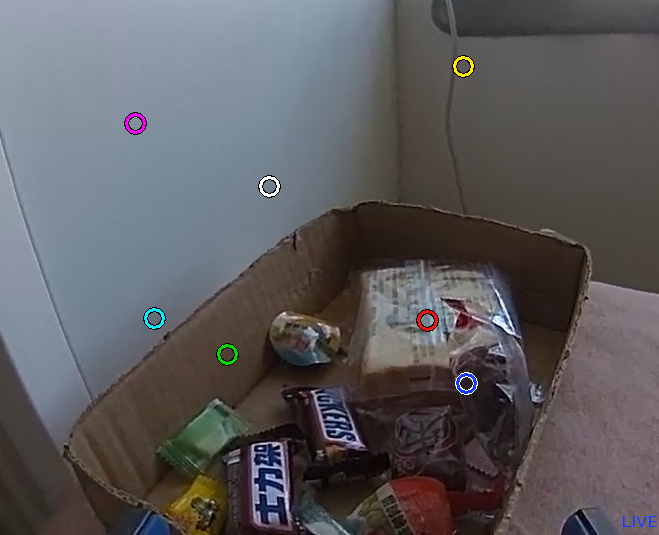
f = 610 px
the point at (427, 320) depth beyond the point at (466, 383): 6.4cm.
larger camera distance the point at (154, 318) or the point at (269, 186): The point at (269, 186).
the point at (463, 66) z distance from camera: 74.2cm.
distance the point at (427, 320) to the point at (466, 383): 6.8cm.
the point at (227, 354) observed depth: 32.0cm.
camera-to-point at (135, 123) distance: 32.1cm.
